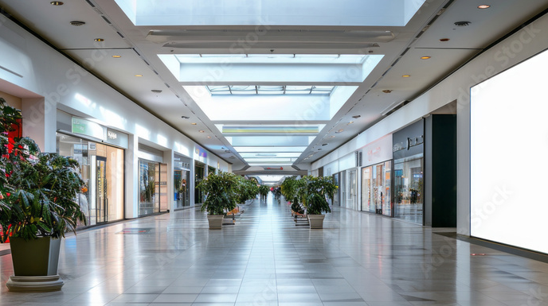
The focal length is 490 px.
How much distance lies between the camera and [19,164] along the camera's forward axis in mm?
5689

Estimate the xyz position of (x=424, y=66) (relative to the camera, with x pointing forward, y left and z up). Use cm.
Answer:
(1286, -393, 226)

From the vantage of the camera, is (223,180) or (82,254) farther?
(223,180)

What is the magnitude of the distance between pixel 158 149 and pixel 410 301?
20.2 metres

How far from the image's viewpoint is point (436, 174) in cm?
1534

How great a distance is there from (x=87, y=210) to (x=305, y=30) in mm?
9289

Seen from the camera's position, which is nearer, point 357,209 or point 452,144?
point 452,144

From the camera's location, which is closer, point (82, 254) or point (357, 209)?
point (82, 254)

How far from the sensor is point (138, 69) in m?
13.1

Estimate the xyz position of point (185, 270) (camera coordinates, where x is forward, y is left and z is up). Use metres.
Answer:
(7.19, 1.32, -1.77)

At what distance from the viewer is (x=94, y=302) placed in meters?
5.14

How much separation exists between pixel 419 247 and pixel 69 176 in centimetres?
704

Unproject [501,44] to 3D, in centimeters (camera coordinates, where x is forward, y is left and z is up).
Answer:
(1017, -470, 225)

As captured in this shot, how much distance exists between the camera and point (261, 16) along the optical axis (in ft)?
30.4

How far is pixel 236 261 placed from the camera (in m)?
8.08

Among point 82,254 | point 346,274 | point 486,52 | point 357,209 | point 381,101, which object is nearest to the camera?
point 346,274

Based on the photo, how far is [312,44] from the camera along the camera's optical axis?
10.4 metres

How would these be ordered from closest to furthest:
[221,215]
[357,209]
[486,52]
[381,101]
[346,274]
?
[346,274]
[486,52]
[221,215]
[381,101]
[357,209]

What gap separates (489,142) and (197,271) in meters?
7.34

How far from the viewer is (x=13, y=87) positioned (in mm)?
9402

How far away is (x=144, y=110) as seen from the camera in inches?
765

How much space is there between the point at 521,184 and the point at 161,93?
444 inches

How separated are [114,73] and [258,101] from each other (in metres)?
7.67
